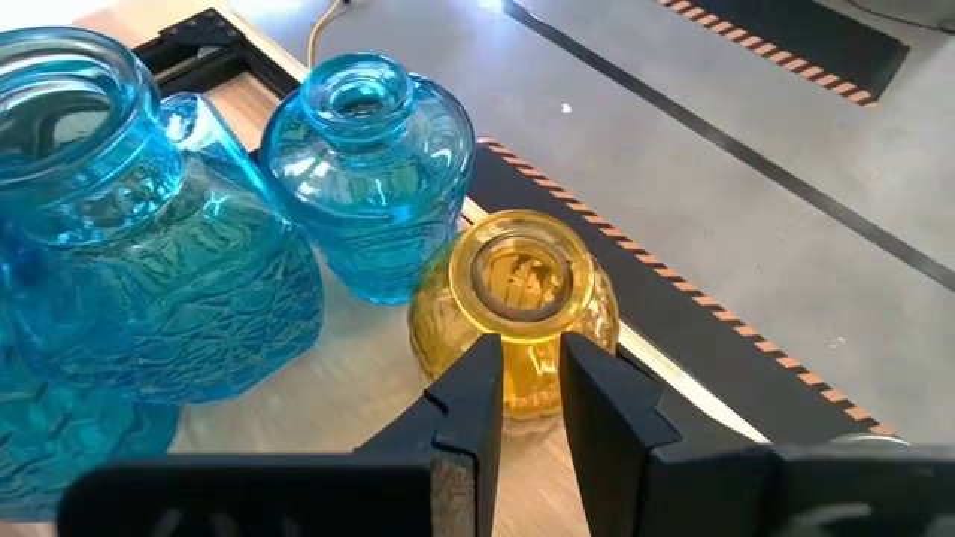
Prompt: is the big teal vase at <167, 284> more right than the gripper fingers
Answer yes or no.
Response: No

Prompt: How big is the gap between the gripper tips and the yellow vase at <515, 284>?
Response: 22 millimetres

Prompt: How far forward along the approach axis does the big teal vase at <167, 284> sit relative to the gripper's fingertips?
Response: 12 millimetres

